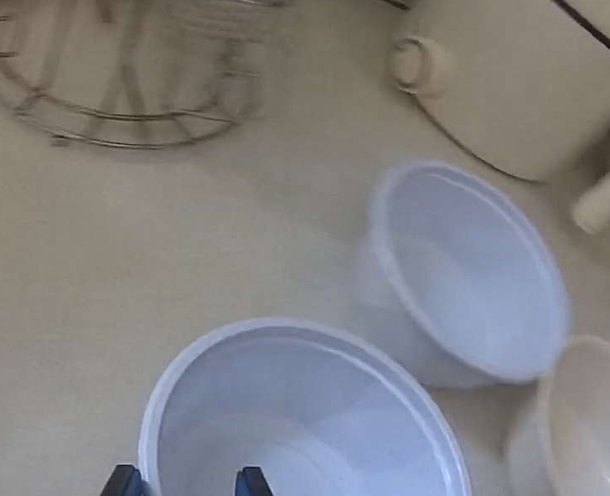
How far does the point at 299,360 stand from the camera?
0.667 ft

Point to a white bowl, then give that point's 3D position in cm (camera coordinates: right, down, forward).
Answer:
[602,456], at (17.6, 11.1, 32.0)

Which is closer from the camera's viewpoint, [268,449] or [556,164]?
[268,449]

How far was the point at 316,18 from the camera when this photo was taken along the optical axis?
444mm

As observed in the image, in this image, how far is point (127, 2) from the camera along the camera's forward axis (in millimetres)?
355

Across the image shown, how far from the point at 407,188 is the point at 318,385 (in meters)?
0.130

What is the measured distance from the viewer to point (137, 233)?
26.7 cm

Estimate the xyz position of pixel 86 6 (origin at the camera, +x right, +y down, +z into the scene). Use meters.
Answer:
(-0.122, -0.148, 0.340)

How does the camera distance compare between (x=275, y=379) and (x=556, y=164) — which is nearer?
(x=275, y=379)

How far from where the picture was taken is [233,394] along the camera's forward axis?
196mm

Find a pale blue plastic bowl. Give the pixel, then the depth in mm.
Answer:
(308, 431), 213 mm

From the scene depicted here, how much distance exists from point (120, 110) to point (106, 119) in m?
0.010

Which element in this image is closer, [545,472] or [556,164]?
[545,472]

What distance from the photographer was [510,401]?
0.315m

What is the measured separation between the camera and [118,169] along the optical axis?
0.283 m

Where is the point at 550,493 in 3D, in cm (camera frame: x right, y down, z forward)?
(11.0, 9.9, 24.1)

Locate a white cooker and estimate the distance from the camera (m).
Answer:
(543, 37), 0.347 m

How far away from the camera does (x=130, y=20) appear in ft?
1.142

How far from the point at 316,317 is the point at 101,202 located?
0.109 meters

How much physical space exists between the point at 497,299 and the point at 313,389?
6.43 inches
